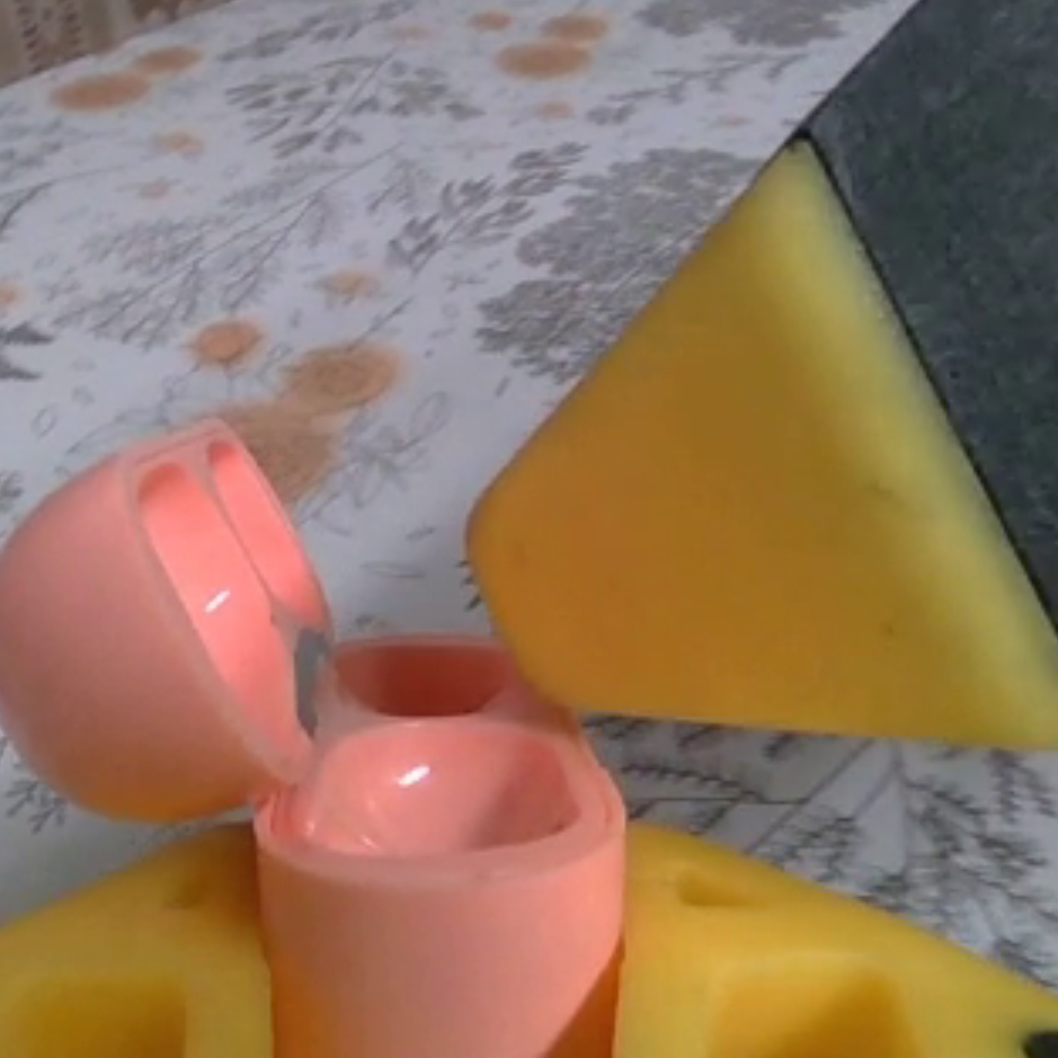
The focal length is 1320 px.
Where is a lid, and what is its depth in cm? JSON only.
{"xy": [153, 616], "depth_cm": 6.6}
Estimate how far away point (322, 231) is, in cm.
42.7
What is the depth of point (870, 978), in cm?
6.7
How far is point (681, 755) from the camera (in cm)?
24.4
